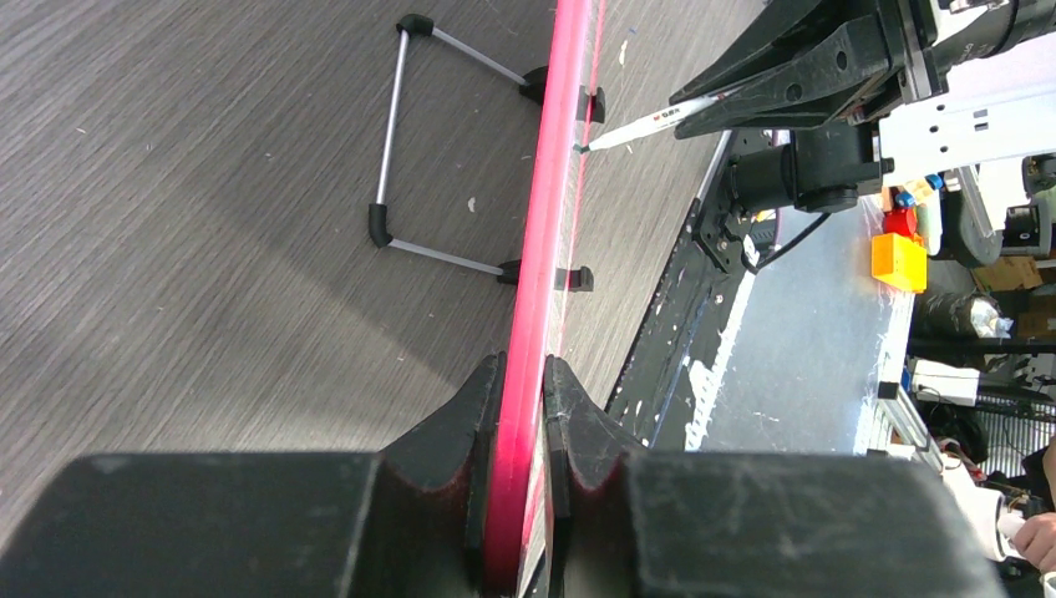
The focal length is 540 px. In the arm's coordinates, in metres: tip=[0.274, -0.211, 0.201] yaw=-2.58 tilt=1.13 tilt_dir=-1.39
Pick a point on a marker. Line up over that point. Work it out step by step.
Marker: pixel (654, 123)
Where the gripper would land: (314, 368)
Gap right in the picture ~ 0.142 m
Gap up in the picture ~ 0.135 m
Picture right, in the arm's axes = (cos(yaw), sin(yaw)) = (cos(-2.58), sin(-2.58)) = (-0.846, -0.533)
Picture up, in the arm's axes = (-sin(yaw), cos(yaw)) = (0.533, -0.846)
Move = gap right * picture right + gap up * picture up = 0.142 * (-0.846, -0.533) + 0.135 * (0.533, -0.846) = (-0.048, -0.190) m
Target = tip + move = (0.274, -0.211) + (-0.048, -0.190) = (0.226, -0.401) m
Distance to move = sqrt((-0.048)**2 + (-0.190)**2) = 0.196 m
Lined up before the move (within 0.02 m)? 0.196 >= 0.02, so no
